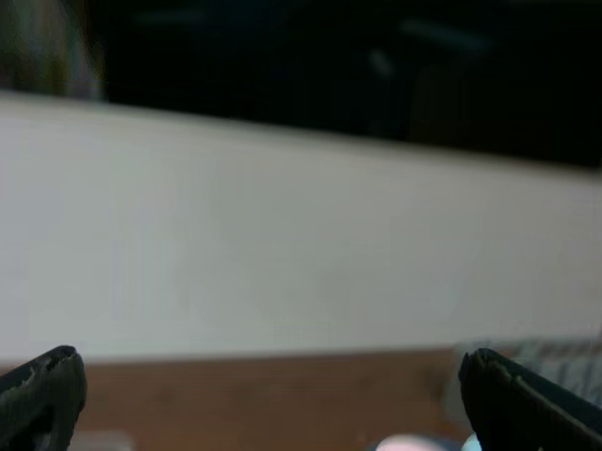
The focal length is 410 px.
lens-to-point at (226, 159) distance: 60.9 centimeters
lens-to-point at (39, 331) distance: 54.8 centimeters
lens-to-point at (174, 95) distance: 62.2 centimeters
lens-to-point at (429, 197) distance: 75.2 centimeters
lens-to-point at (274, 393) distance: 59.0 centimeters
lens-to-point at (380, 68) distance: 74.0 centimeters
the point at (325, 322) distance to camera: 71.8 centimeters
